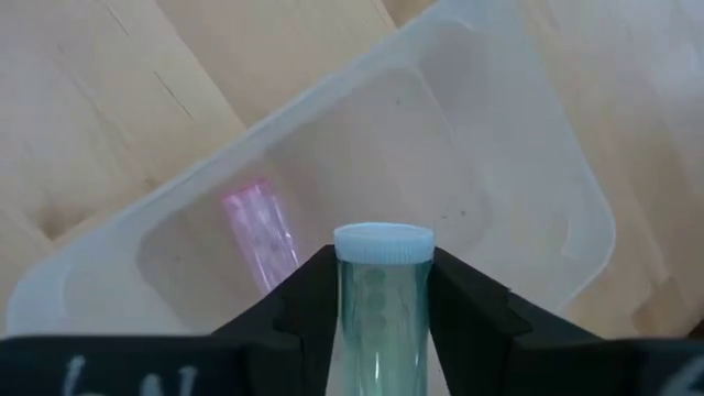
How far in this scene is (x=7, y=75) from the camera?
14.0cm

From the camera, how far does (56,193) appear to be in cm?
14.8

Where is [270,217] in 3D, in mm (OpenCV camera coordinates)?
(-39, 9, 172)

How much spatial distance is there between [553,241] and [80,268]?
0.834 ft

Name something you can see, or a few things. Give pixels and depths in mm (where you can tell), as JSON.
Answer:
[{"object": "pink bottle", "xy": [261, 233], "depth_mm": 172}, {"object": "clear bin", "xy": [528, 131]}]

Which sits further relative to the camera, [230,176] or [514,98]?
[514,98]

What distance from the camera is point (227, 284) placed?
169mm

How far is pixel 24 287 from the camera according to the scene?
0.485 ft

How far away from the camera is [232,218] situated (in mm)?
167

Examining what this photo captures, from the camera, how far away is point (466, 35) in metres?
0.192

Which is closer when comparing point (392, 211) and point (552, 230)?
point (392, 211)

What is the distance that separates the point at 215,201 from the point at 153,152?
0.112 feet

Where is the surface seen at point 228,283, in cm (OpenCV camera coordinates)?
(-5.9, 4.1, 16.9)

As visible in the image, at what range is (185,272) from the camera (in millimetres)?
164

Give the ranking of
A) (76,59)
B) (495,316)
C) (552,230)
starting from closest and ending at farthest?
(495,316), (76,59), (552,230)

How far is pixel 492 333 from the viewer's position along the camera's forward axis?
61 mm

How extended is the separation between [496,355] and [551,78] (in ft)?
0.665

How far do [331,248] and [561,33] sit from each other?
0.204m
